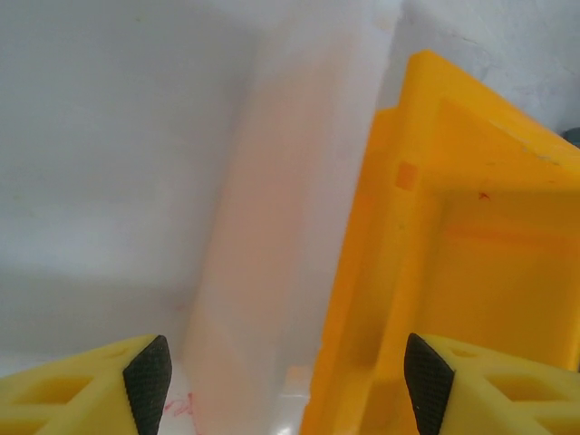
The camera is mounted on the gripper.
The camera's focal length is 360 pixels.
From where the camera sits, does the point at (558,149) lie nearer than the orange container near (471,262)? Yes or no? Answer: Yes.
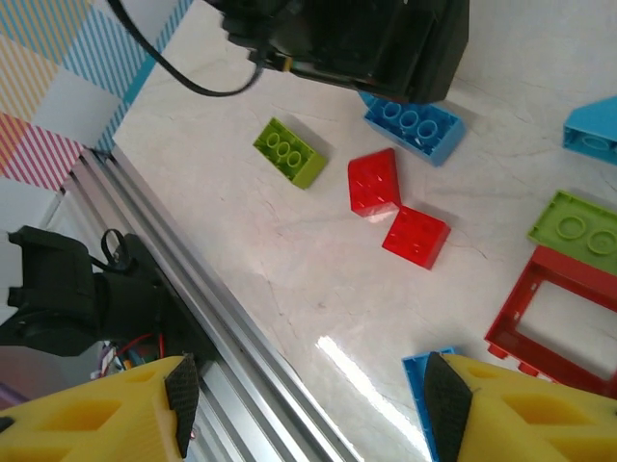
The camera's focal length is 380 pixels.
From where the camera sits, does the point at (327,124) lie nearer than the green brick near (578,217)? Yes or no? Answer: No.
